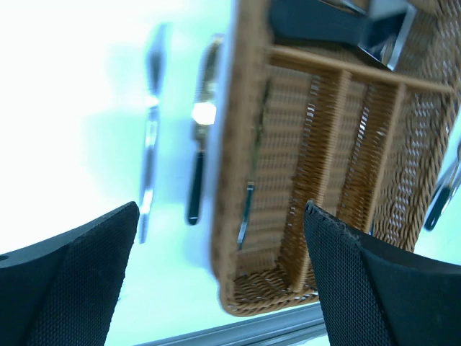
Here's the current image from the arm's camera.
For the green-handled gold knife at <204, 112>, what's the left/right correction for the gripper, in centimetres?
That's 2.2 cm to the left.
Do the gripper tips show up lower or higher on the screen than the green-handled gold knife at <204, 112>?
The gripper tips are lower in the image.
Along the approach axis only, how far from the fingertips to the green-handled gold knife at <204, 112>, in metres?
0.149 m more.
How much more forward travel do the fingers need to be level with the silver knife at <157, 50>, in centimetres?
16.5 cm from the fingertips.
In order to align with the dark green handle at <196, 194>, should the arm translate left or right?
Left, judging by the image.
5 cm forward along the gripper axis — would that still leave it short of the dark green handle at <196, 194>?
Yes.
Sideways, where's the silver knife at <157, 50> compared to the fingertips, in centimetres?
Close to 6.1 cm to the left.
